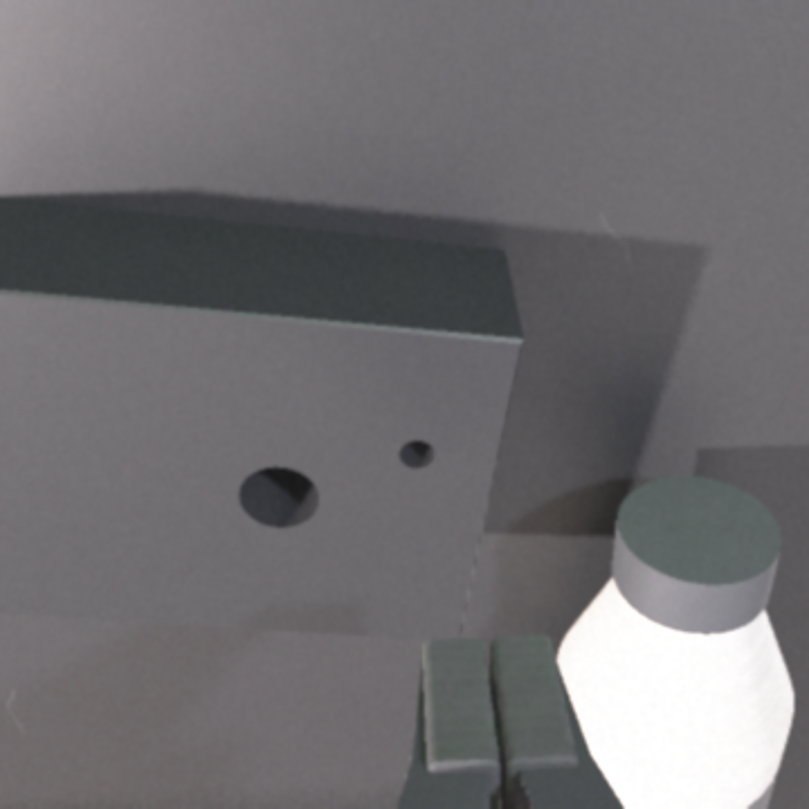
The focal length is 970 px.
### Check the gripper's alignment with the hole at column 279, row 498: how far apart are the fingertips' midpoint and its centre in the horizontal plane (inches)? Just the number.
1.3

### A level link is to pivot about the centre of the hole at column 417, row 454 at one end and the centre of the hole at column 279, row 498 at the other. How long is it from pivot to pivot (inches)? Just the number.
1.0

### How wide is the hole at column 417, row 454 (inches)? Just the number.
0.2

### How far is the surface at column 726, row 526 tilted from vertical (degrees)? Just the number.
0

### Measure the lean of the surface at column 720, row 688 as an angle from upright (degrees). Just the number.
66

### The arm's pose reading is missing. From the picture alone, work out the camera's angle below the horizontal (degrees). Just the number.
55

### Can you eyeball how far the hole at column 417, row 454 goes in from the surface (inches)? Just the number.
0.2

